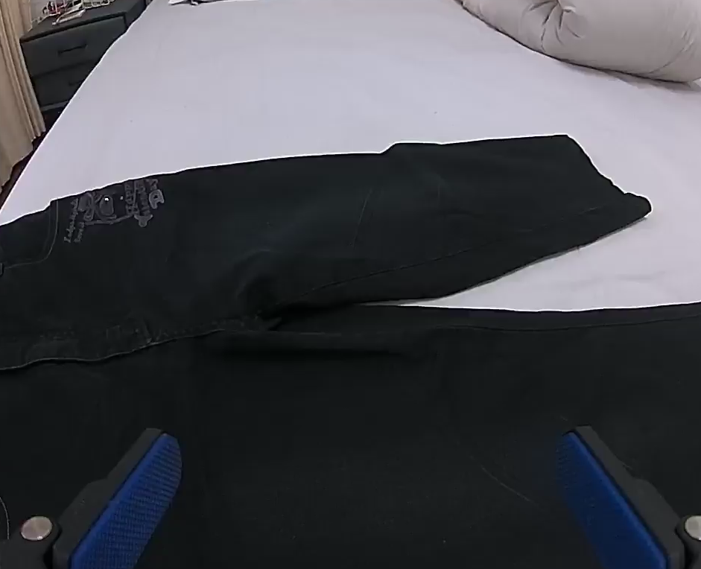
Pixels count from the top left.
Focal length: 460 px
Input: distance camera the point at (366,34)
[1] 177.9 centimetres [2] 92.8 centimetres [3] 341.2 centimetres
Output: 2
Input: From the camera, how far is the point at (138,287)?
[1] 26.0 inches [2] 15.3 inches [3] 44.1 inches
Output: 2
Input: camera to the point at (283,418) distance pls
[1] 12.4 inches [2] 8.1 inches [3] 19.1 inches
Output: 1
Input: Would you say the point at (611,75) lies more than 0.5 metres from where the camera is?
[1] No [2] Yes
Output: 2
